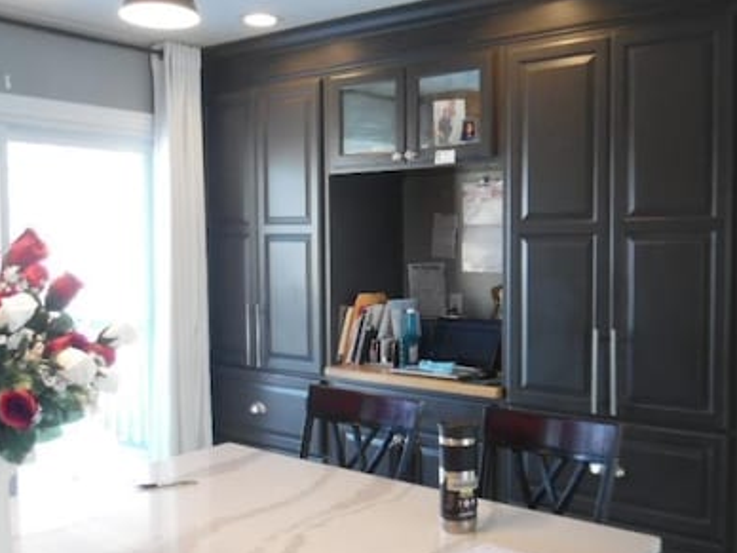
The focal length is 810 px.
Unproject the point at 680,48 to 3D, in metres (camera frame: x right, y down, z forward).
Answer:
(1.02, -0.75, 2.61)

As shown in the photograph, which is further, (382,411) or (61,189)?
(61,189)

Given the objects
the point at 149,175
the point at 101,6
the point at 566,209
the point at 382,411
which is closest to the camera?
the point at 382,411

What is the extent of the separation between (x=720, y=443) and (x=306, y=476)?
1.37 metres

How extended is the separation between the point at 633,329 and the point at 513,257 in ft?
1.73

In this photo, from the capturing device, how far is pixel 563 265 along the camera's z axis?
289 centimetres

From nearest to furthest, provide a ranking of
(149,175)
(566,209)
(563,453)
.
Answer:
(563,453) < (566,209) < (149,175)

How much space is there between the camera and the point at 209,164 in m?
4.17

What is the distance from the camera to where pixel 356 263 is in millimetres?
3765

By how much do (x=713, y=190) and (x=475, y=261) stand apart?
125 cm

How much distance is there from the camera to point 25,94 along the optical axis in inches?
140

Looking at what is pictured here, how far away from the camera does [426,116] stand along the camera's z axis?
3305 millimetres

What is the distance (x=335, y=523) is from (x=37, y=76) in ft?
8.73

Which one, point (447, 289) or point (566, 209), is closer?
point (566, 209)

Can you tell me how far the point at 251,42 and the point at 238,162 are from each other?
1.86ft

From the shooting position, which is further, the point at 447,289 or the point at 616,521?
the point at 447,289

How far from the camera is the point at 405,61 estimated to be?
11.0 feet

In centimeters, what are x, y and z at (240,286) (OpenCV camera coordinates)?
(-63, 5, 405)

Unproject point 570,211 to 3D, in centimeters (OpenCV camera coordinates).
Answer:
(73, -23, 287)

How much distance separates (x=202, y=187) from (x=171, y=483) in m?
2.20

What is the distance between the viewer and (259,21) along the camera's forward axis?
356 centimetres

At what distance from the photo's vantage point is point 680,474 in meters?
2.64

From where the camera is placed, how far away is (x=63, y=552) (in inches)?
66.8
